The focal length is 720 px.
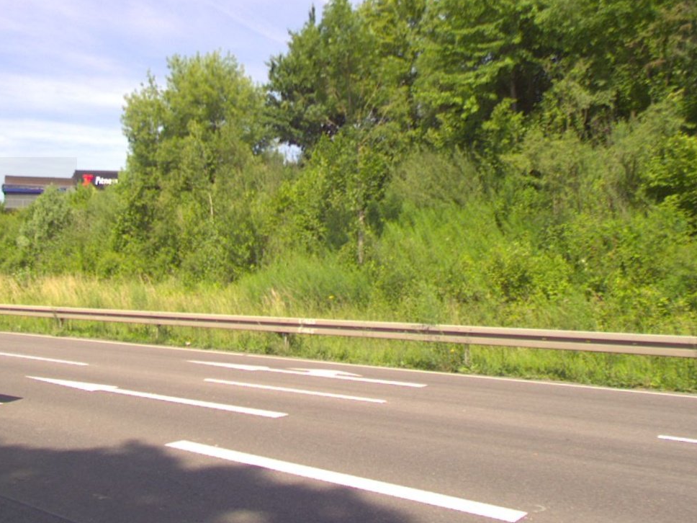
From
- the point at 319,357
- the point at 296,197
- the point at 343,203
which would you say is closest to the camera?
the point at 319,357

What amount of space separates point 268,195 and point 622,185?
1794 cm

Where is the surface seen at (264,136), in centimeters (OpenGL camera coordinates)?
(-560, 801, -4720)

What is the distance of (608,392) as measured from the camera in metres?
10.9

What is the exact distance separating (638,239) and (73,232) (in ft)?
114

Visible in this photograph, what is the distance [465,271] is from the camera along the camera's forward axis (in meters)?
19.0

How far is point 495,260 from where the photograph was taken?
1874 centimetres

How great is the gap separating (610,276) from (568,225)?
2.74 m

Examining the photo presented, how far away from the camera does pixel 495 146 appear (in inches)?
1042

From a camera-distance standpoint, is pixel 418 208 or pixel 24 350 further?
pixel 418 208

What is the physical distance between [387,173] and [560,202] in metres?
8.74

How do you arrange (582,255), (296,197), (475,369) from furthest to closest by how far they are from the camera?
(296,197) > (582,255) > (475,369)

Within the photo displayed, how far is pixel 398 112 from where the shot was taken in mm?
30441

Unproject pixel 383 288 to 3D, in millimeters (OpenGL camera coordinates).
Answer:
(863, -697, -19834)

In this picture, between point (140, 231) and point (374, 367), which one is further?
point (140, 231)

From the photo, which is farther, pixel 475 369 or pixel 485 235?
pixel 485 235

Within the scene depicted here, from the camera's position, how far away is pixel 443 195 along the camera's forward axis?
25.0m

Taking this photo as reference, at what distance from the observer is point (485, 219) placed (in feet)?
72.5

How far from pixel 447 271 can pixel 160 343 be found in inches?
301

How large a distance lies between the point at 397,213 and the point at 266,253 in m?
6.79

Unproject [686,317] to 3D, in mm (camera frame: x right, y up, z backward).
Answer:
(6736, -1114, -16179)

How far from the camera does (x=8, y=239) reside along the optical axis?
164 ft

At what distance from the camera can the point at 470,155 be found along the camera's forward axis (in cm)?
2698
